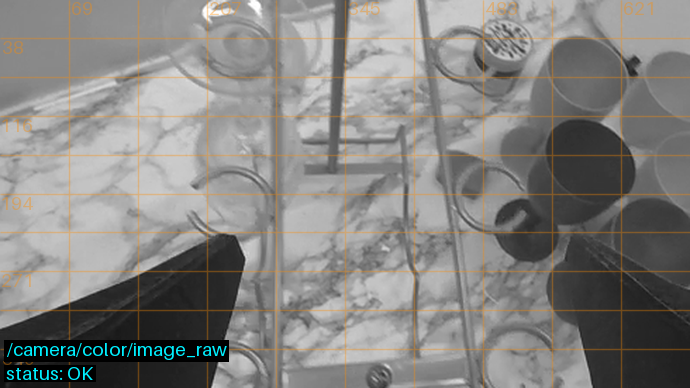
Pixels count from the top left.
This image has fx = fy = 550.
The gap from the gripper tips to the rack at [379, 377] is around 3.4 inches.
